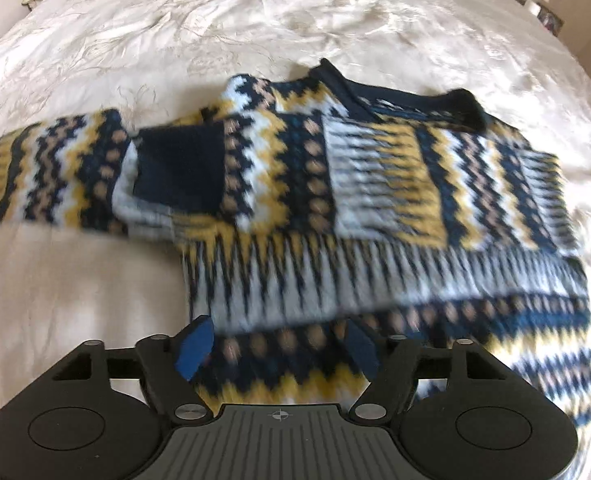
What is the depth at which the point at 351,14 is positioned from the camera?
35.9cm

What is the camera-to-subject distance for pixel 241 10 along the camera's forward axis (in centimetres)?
33.1

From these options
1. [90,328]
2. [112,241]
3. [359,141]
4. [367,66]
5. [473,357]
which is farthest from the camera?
[367,66]

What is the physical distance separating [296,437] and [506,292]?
22.2cm

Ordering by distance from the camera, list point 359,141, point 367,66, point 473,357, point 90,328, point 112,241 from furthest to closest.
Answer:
point 367,66 → point 359,141 → point 112,241 → point 90,328 → point 473,357

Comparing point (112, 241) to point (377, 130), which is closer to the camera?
point (112, 241)

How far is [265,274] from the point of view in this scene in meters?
0.185

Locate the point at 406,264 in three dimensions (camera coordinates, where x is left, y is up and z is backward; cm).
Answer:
(-7.5, -1.6, -19.7)

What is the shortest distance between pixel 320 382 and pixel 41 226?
23.2 cm

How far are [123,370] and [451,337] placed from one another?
7.54 inches

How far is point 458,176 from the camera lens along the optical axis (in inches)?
9.33

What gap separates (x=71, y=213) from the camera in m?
0.180

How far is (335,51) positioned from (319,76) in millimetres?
86

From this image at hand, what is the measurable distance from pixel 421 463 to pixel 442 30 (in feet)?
1.931

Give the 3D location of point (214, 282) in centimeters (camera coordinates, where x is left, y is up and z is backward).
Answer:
(4.8, -2.5, -17.8)

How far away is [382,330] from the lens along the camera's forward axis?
0.175 metres

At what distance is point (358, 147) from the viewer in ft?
0.760

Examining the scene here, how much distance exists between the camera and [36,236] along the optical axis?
17.2 cm

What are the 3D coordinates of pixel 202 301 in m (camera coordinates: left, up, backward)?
(0.055, -0.036, -0.173)

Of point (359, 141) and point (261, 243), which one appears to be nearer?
point (261, 243)

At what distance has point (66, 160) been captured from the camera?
0.589 ft

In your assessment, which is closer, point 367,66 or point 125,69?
point 125,69

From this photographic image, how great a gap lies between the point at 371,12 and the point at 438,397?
0.515 meters
